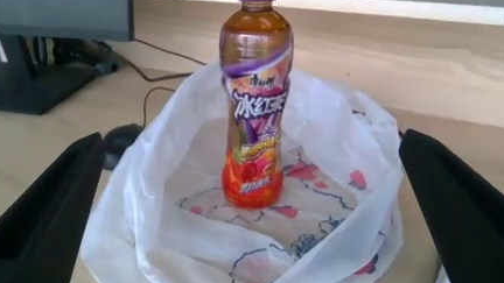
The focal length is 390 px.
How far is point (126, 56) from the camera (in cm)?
76.3
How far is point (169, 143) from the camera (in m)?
0.41
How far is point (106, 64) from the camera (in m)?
0.74
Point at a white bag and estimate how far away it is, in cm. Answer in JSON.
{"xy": [194, 260], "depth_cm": 33.5}
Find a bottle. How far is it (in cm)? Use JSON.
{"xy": [256, 32], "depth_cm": 31.5}
